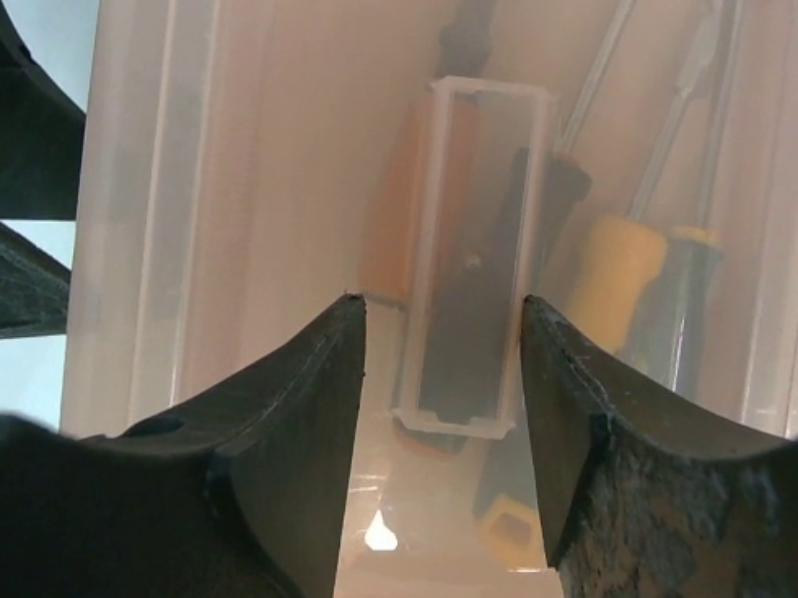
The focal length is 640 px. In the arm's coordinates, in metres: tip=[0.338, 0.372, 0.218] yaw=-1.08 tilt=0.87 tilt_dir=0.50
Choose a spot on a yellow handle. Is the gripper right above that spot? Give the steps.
Yellow handle: at (618, 276)
Spot straight below the gripper: (443, 304)
Error right in the picture ≈ 0.052 m
Error up in the picture ≈ 0.006 m
Picture right, in the arm's axes = (cos(yaw), sin(yaw)) = (cos(-1.08), sin(-1.08)) = (0.471, -0.882)
Picture up, in the arm's axes = (-sin(yaw), cos(yaw)) = (0.882, 0.471)
Move = error right × picture right + error up × picture up = 0.052 × (0.471, -0.882) + 0.006 × (0.882, 0.471) = (0.030, -0.043) m
Target = tip + move = (0.338, 0.372) + (0.030, -0.043) = (0.368, 0.329) m
Length of the move = √(0.030² + (-0.043)²) = 0.052 m
Lined up (within 0.02 m)? 0.052 ≥ 0.02, so no
